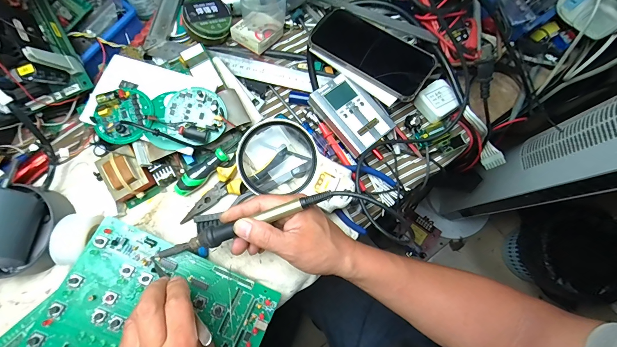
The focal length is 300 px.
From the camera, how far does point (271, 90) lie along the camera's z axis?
1.448 ft

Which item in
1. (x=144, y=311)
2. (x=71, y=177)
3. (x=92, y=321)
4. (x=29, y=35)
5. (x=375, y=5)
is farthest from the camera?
(x=375, y=5)

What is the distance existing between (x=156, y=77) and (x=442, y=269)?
0.42 meters

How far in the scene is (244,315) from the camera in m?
0.35

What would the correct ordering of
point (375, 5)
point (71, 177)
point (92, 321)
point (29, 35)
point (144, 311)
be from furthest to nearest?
point (375, 5) → point (71, 177) → point (29, 35) → point (92, 321) → point (144, 311)

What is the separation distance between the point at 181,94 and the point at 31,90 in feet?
0.59

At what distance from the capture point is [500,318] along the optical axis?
0.32 metres

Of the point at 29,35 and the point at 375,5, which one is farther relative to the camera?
the point at 375,5

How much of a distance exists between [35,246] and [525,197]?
0.84m

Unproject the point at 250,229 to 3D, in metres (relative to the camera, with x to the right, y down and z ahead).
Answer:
(-0.057, 0.056, 0.298)

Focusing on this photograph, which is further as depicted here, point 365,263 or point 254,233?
point 365,263

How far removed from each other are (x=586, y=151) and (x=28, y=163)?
2.790ft

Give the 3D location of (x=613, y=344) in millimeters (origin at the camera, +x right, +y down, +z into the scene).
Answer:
(248, 139, 245)

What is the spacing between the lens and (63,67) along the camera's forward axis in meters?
0.36

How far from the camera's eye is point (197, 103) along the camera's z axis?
0.37 m

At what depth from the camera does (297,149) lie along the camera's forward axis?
0.43 metres

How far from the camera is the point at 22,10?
354 mm

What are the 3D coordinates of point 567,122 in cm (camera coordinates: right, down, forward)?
(58.6, -11.5, 68.2)

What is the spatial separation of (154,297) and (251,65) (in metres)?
0.32

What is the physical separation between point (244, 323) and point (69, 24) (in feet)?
1.40

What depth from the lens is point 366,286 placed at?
1.111 ft

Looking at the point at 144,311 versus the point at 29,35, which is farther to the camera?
the point at 29,35

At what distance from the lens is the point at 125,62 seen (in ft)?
1.27
